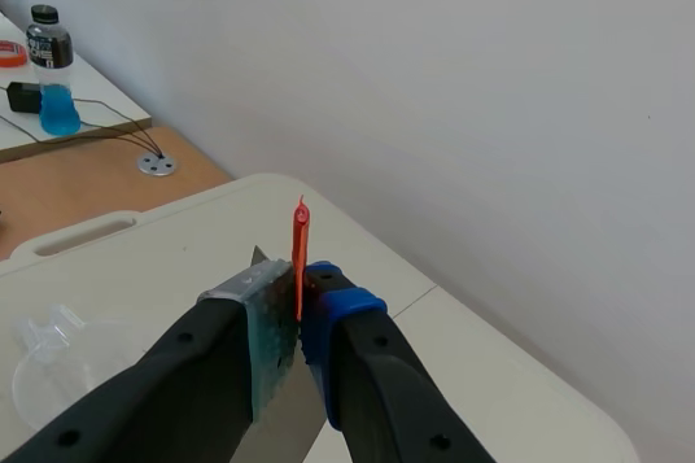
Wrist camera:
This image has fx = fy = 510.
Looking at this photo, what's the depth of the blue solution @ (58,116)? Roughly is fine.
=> about 38 inches
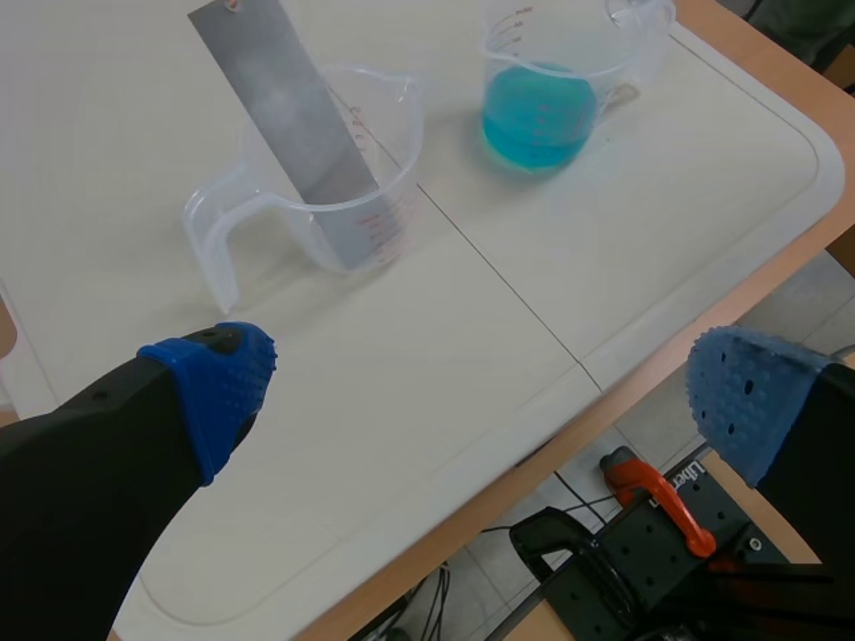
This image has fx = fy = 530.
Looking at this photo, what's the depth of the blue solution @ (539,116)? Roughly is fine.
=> about 12 inches
